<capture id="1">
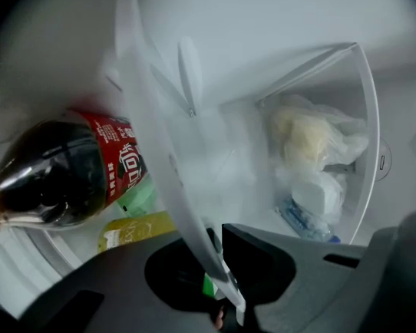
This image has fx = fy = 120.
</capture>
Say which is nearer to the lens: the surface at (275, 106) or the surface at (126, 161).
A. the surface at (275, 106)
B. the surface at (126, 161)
B. the surface at (126, 161)
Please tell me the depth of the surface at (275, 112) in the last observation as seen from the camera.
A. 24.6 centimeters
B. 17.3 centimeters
A. 24.6 centimeters
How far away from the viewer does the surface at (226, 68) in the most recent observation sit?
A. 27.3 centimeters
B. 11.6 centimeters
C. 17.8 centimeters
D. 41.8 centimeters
B. 11.6 centimeters
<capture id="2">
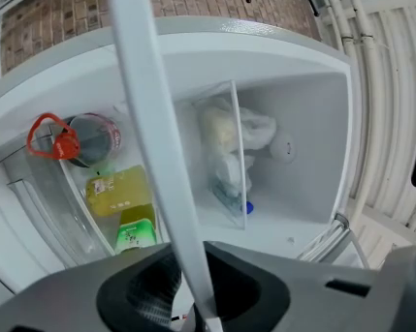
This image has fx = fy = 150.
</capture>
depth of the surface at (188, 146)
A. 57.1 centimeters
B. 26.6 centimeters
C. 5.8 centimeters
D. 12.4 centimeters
A. 57.1 centimeters
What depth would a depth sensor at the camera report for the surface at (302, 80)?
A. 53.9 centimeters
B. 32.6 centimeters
B. 32.6 centimeters
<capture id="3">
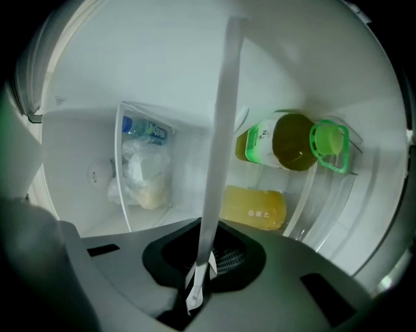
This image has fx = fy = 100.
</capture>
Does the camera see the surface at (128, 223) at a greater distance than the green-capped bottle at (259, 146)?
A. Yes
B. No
A. Yes
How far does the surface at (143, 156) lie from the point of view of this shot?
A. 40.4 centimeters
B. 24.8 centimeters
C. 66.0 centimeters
B. 24.8 centimeters
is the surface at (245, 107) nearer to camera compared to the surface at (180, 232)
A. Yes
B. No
B. No
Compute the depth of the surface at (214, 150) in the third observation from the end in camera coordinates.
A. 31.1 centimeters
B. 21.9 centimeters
A. 31.1 centimeters
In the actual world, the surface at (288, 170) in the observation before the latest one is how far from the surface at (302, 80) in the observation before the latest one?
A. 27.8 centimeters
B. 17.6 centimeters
A. 27.8 centimeters
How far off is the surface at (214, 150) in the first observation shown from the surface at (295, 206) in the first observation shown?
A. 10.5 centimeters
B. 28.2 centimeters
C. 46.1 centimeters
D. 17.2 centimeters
B. 28.2 centimeters
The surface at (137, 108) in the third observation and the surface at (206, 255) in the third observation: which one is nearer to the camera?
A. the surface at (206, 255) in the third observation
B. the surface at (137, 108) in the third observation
A. the surface at (206, 255) in the third observation
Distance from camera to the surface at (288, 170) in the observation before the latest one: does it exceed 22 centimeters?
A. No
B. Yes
B. Yes
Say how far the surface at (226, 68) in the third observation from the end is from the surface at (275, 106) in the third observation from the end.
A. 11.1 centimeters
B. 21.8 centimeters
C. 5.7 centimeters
B. 21.8 centimeters
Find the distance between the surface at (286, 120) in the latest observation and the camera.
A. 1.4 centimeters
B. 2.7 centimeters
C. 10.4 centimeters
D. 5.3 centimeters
C. 10.4 centimeters
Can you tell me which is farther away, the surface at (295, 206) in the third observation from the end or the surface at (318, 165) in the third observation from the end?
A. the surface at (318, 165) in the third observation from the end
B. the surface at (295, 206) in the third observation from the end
B. the surface at (295, 206) in the third observation from the end
